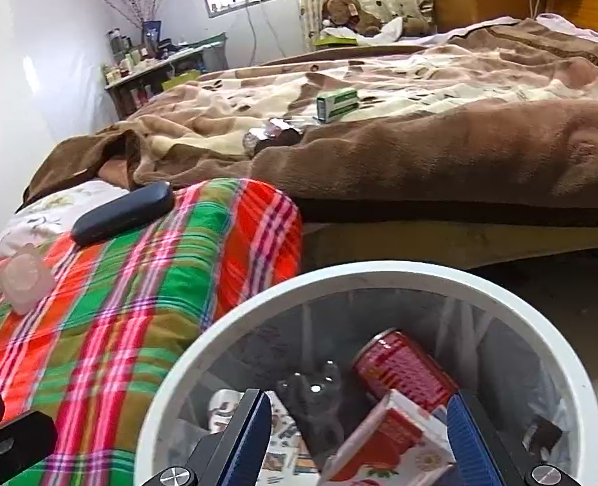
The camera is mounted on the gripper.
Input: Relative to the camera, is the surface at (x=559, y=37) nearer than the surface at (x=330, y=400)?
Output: no
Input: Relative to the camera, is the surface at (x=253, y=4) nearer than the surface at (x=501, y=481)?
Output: no
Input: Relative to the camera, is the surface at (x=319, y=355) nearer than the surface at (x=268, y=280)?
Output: yes
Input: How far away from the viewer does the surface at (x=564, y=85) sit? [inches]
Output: 28.4 inches
